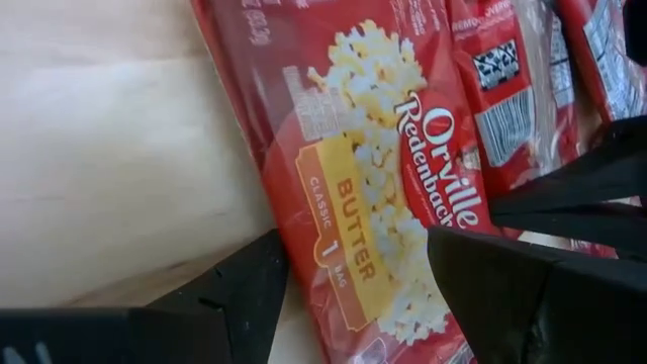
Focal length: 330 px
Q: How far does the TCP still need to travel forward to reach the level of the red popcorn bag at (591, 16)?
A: About 12.7 centimeters, forward only.
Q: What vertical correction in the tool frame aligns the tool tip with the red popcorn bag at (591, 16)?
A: Shift 8.5 centimeters up.
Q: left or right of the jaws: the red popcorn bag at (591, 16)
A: From what I can see, right.
